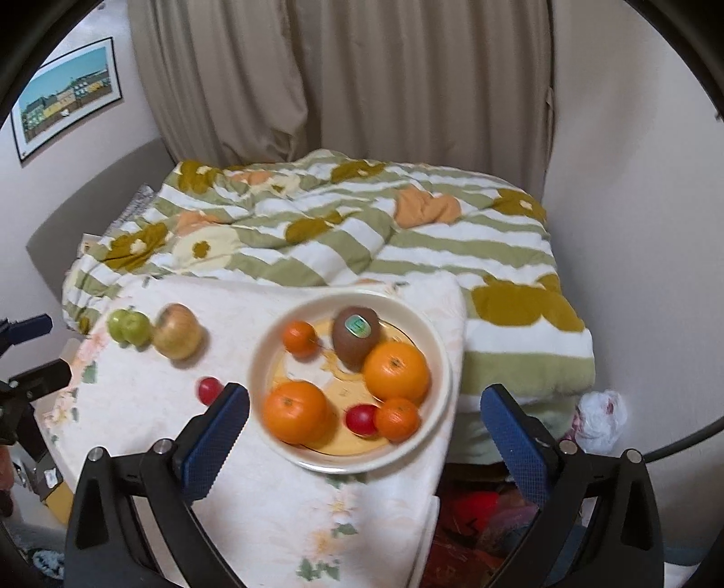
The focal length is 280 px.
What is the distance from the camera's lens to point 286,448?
21.0cm

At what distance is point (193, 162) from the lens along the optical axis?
1.00m

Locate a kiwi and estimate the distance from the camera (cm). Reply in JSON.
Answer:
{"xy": [355, 337], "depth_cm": 26.5}

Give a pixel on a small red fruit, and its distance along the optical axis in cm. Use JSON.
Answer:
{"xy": [361, 419], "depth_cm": 22.5}

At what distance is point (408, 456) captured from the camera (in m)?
0.22

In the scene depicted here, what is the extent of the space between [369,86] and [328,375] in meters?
1.29

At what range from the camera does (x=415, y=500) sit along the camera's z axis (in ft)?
0.62

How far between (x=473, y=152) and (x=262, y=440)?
1.38m

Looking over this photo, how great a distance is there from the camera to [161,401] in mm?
274

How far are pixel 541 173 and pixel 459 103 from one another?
1.568 feet

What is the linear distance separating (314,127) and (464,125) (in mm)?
723

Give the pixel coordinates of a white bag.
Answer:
[597,414]

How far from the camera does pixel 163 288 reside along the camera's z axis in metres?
0.42

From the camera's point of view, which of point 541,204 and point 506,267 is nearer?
point 506,267

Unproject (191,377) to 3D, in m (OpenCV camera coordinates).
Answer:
(-0.217, 0.086, 0.296)

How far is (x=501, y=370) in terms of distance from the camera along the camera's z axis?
403 mm

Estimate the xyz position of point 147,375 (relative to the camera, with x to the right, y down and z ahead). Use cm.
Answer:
(-30.7, 9.4, 30.0)

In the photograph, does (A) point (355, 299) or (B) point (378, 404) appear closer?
(B) point (378, 404)

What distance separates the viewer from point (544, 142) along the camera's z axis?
82.4 cm

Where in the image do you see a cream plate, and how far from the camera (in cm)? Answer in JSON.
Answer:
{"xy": [272, 344], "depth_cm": 29.5}

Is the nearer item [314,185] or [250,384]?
[250,384]
